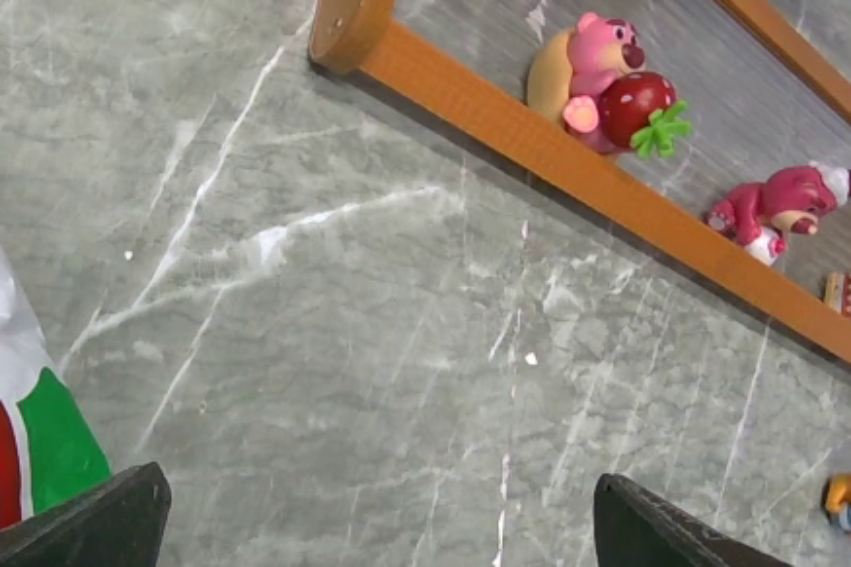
<question>left or right to line up w/ the pink toy @ (756, 215)?</question>
<answer>Right</answer>
<question>how far do the fingers have to go forward to get to the pink toy @ (756, 215)</question>
<answer>0.238 meters</answer>
